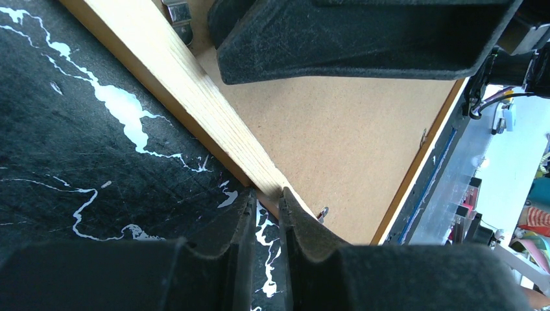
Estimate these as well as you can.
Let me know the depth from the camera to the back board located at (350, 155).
0.219 meters
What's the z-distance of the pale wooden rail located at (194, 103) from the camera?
0.099 meters
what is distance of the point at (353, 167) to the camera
0.230 meters
